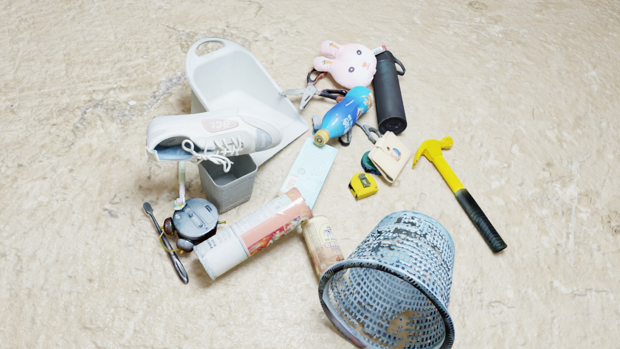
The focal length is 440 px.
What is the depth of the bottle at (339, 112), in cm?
101.0
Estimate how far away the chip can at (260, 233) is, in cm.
81.2
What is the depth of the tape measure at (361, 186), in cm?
96.6
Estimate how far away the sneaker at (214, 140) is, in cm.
78.2
